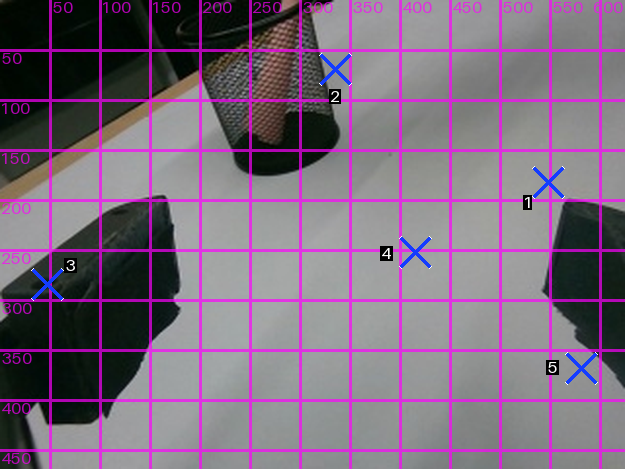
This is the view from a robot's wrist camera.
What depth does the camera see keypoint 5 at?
Close to 15 centimetres.
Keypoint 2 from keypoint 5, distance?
approx 36 centimetres
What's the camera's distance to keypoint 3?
Depth: 7 centimetres.
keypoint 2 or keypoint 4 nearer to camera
Looks like keypoint 4.
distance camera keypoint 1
Around 23 centimetres.
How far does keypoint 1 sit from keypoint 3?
24 centimetres or so.
